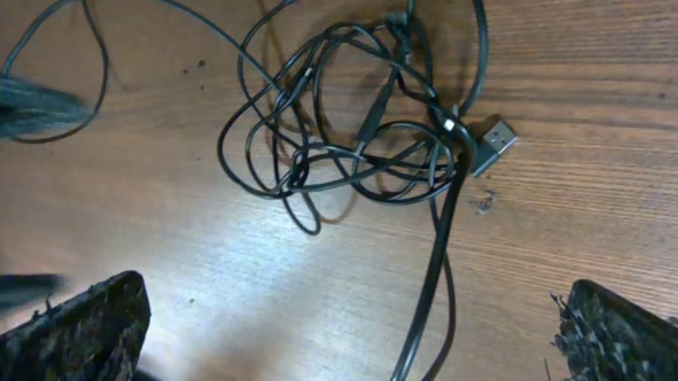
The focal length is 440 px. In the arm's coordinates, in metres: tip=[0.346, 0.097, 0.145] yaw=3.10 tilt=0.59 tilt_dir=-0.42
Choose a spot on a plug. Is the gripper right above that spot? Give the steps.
Plug: at (496, 140)
Going straight down, the gripper lands at: (522, 152)
Gap right in the picture ~ -0.013 m
Gap up in the picture ~ 0.004 m
Picture right, in the arm's axes = (cos(yaw), sin(yaw)) = (cos(3.10), sin(3.10)) = (-0.999, 0.042)
Picture up, in the arm's axes = (-sin(yaw), cos(yaw)) = (-0.042, -0.999)
Move = gap right * picture right + gap up * picture up = -0.013 * (-0.999, 0.042) + 0.004 * (-0.042, -0.999) = (0.013, -0.005) m
Target = tip + move = (0.346, 0.097) + (0.013, -0.005) = (0.359, 0.092) m
Distance to move = sqrt(0.013**2 + (-0.005)**2) = 0.014 m
Lined up (within 0.02 m)? 0.014 < 0.02, so yes
